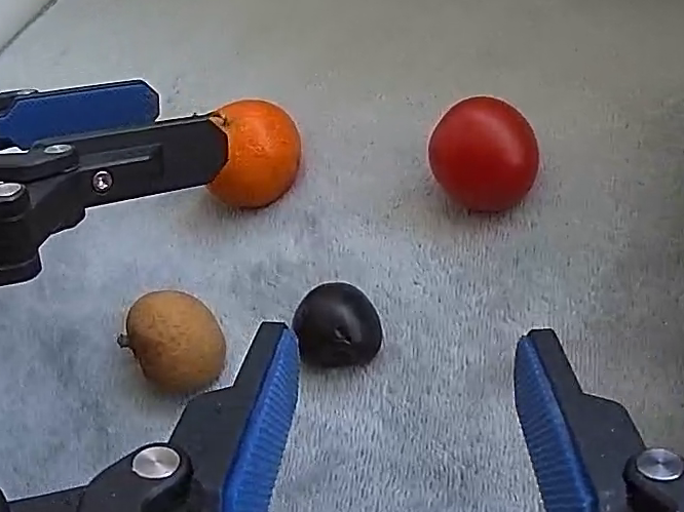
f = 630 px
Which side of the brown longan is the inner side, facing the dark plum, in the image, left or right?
Right

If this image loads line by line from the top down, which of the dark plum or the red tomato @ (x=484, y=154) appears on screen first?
The red tomato

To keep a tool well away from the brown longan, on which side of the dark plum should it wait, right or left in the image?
Right

